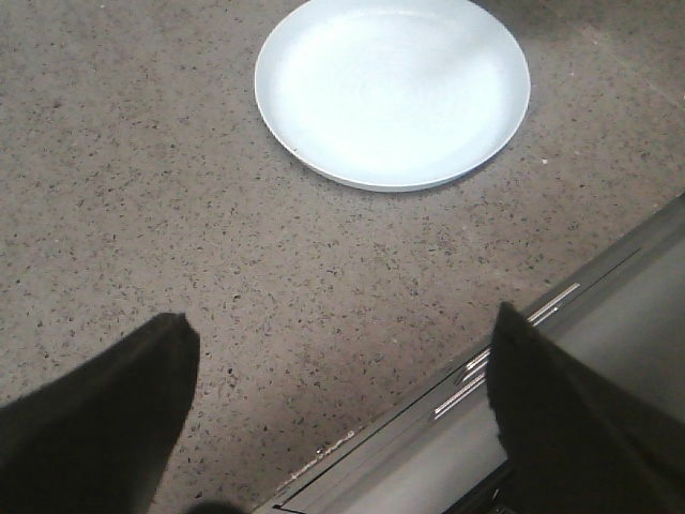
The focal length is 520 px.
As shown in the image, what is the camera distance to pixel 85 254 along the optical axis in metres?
0.314

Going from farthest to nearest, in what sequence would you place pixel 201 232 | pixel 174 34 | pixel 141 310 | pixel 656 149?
pixel 174 34 > pixel 656 149 > pixel 201 232 > pixel 141 310

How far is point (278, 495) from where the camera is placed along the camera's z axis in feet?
0.826

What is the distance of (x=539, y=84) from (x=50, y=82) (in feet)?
1.149

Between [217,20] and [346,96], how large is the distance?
13.0cm

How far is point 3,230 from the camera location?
32.4cm

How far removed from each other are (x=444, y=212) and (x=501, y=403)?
22.7cm

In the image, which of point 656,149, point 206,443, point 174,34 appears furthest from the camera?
point 174,34

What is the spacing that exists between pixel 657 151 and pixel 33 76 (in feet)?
1.431

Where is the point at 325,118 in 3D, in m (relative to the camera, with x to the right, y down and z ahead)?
(-0.012, -0.078, 0.356)

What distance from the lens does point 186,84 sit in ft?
1.245

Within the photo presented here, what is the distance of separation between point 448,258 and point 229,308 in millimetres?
130

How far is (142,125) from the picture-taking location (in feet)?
1.184

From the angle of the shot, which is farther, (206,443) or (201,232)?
(201,232)

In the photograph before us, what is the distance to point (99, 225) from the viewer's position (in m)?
0.324

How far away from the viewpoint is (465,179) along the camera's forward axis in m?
0.336

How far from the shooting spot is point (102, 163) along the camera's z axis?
0.347 m

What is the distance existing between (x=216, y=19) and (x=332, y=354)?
281mm

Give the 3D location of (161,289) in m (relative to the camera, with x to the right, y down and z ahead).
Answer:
(-0.105, 0.032, 0.302)

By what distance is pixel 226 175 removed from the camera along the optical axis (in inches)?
13.38

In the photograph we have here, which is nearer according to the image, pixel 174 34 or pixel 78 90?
pixel 78 90

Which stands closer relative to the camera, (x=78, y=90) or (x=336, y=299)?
(x=336, y=299)

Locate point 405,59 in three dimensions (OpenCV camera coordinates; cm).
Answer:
(4.5, -12.5, 38.0)
